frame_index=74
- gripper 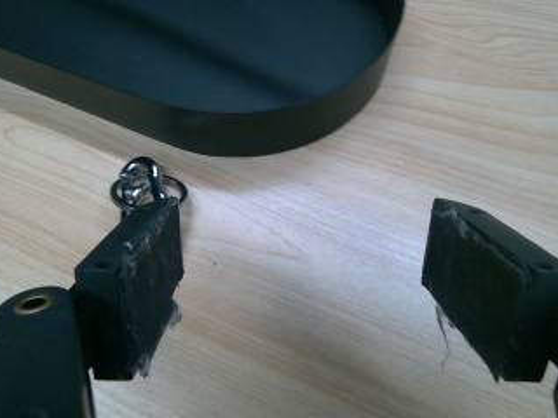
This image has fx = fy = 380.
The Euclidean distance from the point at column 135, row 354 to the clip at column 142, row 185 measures 100 mm.
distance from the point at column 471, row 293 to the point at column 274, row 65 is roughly 156 mm
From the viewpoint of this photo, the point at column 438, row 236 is 90 mm away.
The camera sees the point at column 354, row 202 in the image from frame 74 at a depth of 161 mm.
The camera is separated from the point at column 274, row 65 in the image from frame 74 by 197 mm.
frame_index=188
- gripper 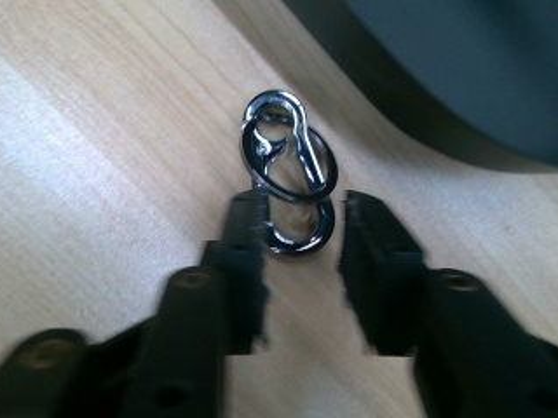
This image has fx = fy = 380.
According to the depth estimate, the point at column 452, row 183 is 123 mm from the camera.
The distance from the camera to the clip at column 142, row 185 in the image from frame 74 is 157 mm.
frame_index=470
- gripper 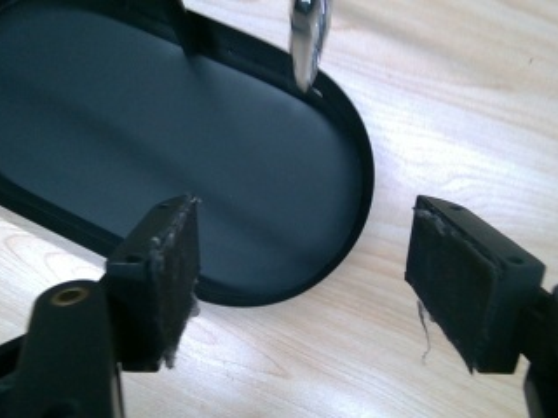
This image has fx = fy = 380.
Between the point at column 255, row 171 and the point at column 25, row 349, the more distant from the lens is the point at column 255, row 171.
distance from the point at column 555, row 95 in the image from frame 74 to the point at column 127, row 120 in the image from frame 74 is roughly 204 mm
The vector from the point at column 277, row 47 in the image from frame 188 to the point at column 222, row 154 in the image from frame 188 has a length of 37 mm.
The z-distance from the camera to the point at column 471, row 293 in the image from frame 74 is 79 mm.
